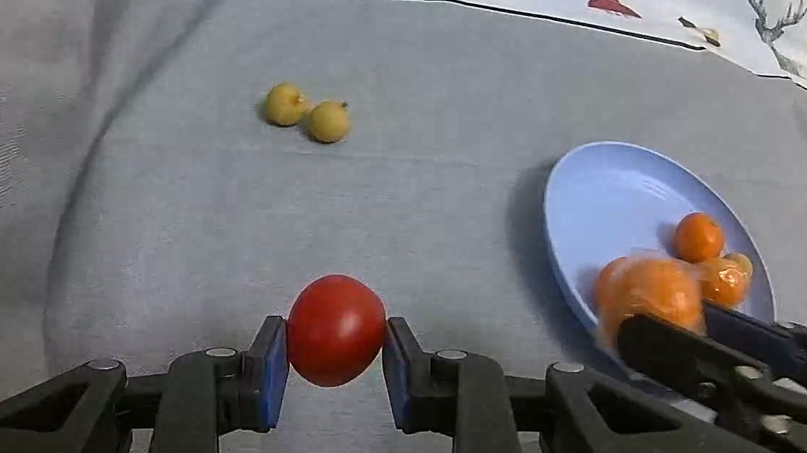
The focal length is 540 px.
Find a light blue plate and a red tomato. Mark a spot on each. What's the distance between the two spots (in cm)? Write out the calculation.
Light blue plate: at (615, 197), depth ≈ 35.4 cm
Red tomato: at (335, 318), depth ≈ 14.3 cm
Gap in the image plane ≈ 20.4 cm
Depth gap = 35.4 − 14.3 = 21.1 cm
Straight-line distance = √(gap in the image plane² + depth gap²) = √(20.4² + 21.1²) = 29.3 cm
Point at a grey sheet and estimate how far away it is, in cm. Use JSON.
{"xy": [29, 168], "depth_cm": 20.6}
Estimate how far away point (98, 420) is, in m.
0.074
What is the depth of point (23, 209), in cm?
20.2
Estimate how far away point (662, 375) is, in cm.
13.9
